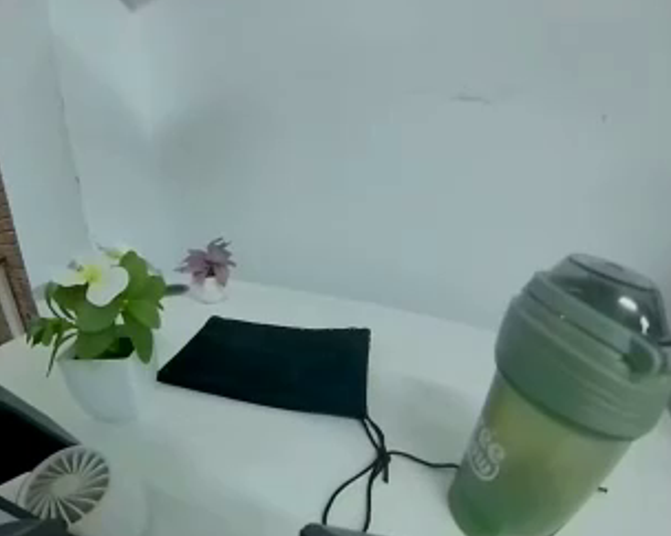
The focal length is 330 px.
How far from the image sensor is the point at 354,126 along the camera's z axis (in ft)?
1.73

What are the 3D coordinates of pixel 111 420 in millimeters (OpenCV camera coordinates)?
(-175, 120, 206)

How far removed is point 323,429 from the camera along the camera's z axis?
0.25 metres

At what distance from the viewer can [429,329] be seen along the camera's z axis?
0.44 meters

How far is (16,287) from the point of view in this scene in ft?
3.77

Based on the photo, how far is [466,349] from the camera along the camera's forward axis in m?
0.40

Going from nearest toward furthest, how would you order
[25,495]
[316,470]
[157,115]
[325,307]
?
[25,495]
[316,470]
[325,307]
[157,115]

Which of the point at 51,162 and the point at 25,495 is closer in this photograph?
the point at 25,495

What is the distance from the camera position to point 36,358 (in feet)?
0.93

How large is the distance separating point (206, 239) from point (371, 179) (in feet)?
1.13

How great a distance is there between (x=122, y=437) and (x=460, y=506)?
0.804ft

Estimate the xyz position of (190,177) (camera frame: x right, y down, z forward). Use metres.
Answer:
(-0.272, -0.193, 0.638)

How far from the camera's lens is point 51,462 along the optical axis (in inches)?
4.39

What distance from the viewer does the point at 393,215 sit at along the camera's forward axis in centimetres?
54.3

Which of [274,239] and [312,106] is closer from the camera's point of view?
[312,106]

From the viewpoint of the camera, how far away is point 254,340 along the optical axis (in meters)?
0.36

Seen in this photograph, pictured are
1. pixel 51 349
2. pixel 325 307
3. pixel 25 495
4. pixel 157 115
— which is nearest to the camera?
pixel 25 495

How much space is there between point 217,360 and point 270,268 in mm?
334

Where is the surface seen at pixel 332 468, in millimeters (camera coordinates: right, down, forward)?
(6, 134, 209)

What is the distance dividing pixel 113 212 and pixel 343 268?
0.45 m

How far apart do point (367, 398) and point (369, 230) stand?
12.49 inches

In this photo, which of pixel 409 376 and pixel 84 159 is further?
pixel 84 159

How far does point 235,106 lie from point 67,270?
19.35 inches
